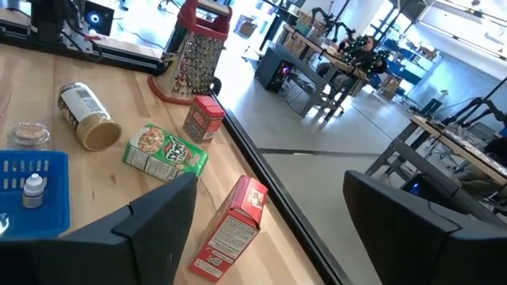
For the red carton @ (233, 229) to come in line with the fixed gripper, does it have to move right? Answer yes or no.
Yes.

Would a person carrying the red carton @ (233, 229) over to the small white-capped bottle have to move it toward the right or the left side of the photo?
Left.

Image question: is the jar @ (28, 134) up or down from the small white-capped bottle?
Up.

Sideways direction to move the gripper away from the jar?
Right.

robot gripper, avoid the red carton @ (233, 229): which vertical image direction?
Up.

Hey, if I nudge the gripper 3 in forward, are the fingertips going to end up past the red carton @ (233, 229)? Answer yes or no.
No.

